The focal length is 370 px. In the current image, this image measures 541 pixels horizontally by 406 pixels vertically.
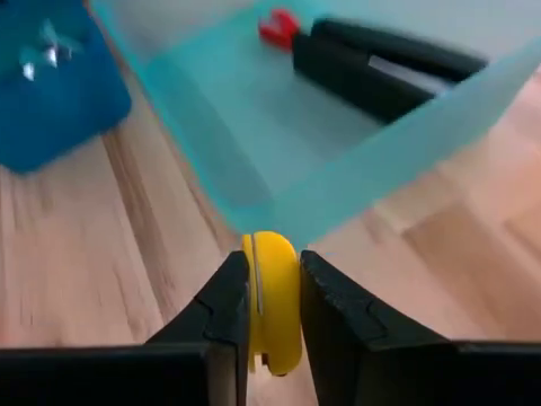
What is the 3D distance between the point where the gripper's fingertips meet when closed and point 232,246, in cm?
10.6

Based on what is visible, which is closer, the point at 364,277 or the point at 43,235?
the point at 364,277

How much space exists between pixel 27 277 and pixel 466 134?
0.914 ft

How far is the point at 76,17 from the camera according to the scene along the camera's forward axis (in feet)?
1.174

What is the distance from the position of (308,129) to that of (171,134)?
102 mm

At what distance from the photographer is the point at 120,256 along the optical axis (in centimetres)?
22.1

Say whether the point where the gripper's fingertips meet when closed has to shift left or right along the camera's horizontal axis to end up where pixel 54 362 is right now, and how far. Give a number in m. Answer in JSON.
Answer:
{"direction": "left", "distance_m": 0.022}

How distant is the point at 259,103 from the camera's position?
10.77 inches

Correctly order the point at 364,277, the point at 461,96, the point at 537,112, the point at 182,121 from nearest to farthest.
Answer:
the point at 461,96 → the point at 364,277 → the point at 537,112 → the point at 182,121

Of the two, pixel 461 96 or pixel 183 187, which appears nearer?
pixel 461 96

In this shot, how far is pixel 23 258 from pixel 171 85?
176 millimetres

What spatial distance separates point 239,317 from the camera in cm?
6.7

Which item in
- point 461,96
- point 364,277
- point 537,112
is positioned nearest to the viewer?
point 461,96

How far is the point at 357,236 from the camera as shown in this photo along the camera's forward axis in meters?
0.205

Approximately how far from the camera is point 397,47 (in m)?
0.235

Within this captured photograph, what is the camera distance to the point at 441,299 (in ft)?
0.594

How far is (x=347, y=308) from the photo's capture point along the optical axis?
71 mm

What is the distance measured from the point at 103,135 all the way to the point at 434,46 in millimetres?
244

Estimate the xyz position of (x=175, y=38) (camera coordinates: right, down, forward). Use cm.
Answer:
(-8.9, -15.3, 33.2)

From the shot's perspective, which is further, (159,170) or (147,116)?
(147,116)

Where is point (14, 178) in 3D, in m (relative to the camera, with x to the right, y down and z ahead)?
(-0.206, -0.020, 0.274)

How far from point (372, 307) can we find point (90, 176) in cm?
24.7

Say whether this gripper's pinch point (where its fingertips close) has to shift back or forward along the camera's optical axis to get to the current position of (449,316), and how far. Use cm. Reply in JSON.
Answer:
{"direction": "forward", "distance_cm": 6.7}

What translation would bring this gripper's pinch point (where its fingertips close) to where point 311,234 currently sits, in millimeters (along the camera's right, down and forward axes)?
(20, -2, 87)

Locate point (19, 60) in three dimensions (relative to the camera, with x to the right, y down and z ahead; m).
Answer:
(-0.264, -0.151, 0.360)

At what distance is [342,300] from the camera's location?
0.245 ft

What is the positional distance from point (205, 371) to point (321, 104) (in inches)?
9.71
